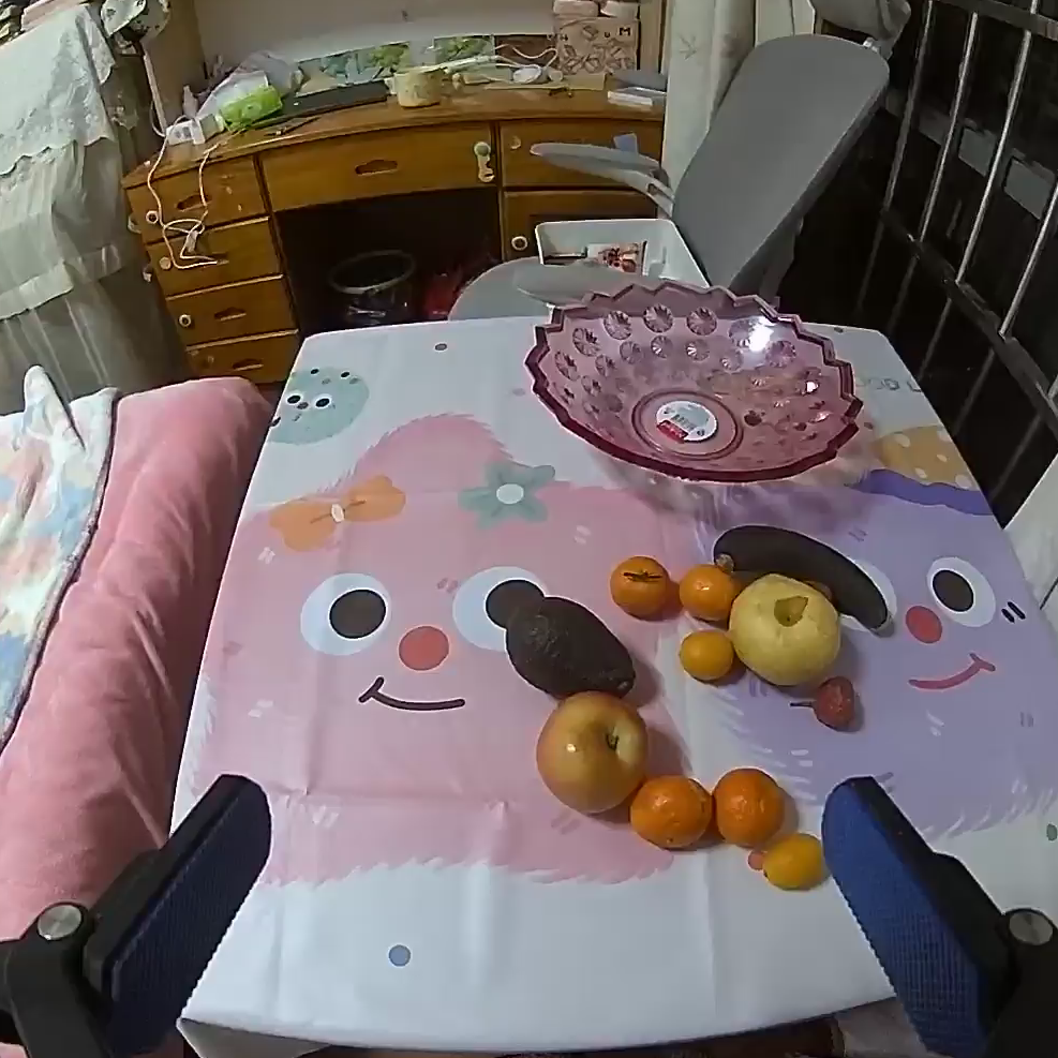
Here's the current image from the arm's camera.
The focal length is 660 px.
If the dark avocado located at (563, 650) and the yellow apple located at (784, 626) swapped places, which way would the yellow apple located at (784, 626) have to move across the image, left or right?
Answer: Left.
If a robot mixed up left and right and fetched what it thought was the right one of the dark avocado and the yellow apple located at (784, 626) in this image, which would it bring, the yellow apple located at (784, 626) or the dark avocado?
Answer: The dark avocado.
